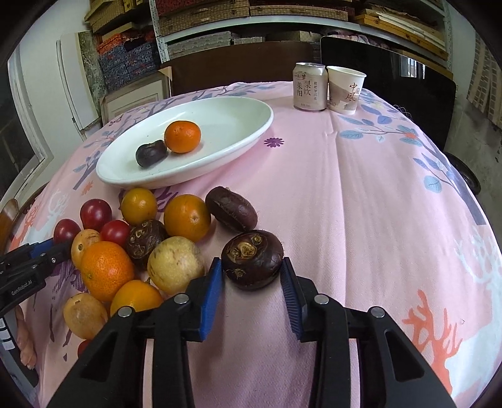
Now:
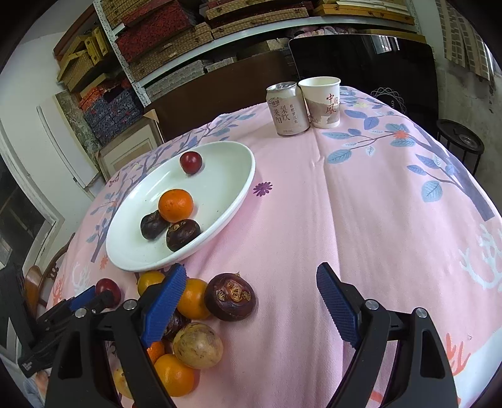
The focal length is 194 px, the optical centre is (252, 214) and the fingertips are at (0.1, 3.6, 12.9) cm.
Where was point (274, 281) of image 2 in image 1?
[277, 217]
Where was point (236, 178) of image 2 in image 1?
[250, 124]
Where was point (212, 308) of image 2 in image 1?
[208, 223]
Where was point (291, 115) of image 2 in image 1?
[313, 91]
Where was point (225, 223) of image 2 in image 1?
[232, 156]
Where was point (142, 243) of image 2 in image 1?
[135, 168]
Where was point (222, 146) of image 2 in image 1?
[241, 100]
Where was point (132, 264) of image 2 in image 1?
[122, 179]
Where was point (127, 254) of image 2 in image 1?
[117, 172]
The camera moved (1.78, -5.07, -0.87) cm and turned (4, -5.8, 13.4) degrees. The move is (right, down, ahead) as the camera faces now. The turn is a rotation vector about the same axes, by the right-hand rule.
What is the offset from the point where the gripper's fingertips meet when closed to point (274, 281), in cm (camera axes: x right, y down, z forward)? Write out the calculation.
Match in image 1: (277, 217)
Lens distortion: small
Without the rotation = (277, 217) rotated by (-4, 5.8, -13.4) degrees = (299, 222)
Shift in y = 222 - 281 = -59 px
Pixels from centre = 222 - 214 = 8 px
Depth = (focal length × move down - pixels from centre × move ahead) / shift = (194 × (-5.07) - 8 × (-0.87)) / (-59) = (-983.58 - (-6.96)) / (-59) = -976.62 / (-59) = 16.6 cm
Right of the camera ≈ 2.0 cm
Down from the camera ≈ 6.0 cm
Offset = (right, down, depth) - fingertips = (2.0, 6.0, 16.6) - (0.1, 3.6, 12.9) = (1.9, 2.4, 3.7) cm
If I closed now, would that point be between the fingertips? no
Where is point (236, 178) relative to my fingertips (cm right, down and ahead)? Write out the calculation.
Match in image 1: (250, 124)
Lens distortion: too large to triangulate
Depth by eye ≈ 26.5 cm
Right of the camera = (x - centre x) × depth / focal length = (236 - 252) × 26.5 / 194 = -2.2 cm
Down from the camera = (y - centre y) × depth / focal length = (178 - 214) × 26.5 / 194 = -4.9 cm
Offset = (right, down, depth) - fingertips = (-2.2, -4.9, 26.5) - (0.1, 3.6, 12.9) = (-2.3, -8.5, 13.6) cm
If I closed now, would that point be between the fingertips? no
